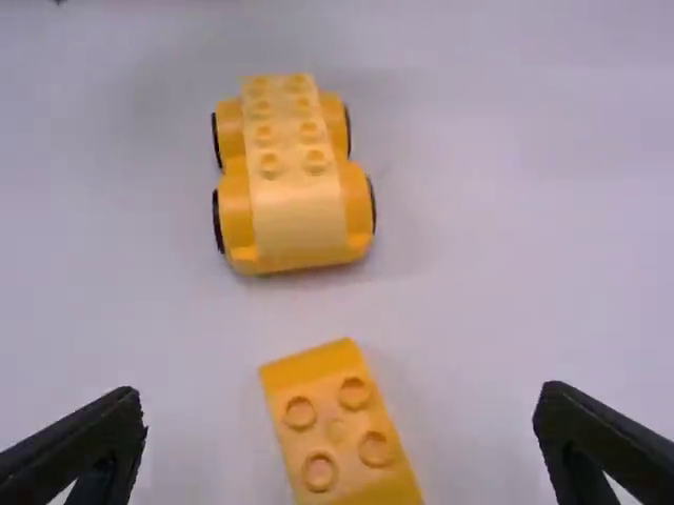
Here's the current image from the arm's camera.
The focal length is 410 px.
Q1. Relative to the gripper, how far over to the left or right is the studded yellow block at (344, 457)?
A1. I'd say 0.1 cm to the right.

Q2. From the tips of the fingers, how far forward along the approach axis is the studded yellow block at (344, 457)?
A2. Around 0.6 cm forward.

Q3. Give the vertical distance between the gripper's pointing direction and the studded yellow block at (344, 457) in the hand-mounted camera view.
A3. Shift 2.5 cm down to line up.

